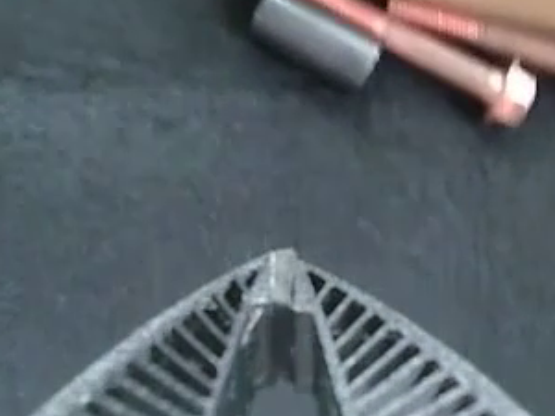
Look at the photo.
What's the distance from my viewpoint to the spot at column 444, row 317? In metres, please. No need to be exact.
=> Looks like 0.22 m.
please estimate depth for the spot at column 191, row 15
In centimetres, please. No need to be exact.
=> 22 cm.
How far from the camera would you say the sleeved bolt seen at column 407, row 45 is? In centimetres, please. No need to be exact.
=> Maybe 22 cm.
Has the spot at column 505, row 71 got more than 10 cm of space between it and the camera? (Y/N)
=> Y
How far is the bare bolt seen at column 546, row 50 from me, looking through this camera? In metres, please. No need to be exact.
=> It's about 0.23 m away.
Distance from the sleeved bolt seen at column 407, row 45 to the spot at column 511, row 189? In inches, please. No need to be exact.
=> Around 2 in.
